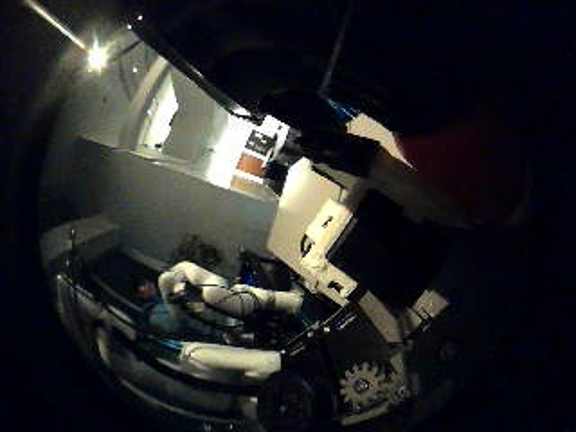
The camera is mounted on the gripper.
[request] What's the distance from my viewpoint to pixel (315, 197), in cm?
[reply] 73.8 centimetres
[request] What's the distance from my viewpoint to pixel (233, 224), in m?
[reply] 2.231 metres
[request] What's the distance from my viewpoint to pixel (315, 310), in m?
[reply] 0.496 metres
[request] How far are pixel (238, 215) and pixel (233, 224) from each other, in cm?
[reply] 18.2 centimetres
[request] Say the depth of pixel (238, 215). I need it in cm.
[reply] 223.8 centimetres
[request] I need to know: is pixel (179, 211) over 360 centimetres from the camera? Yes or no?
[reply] No
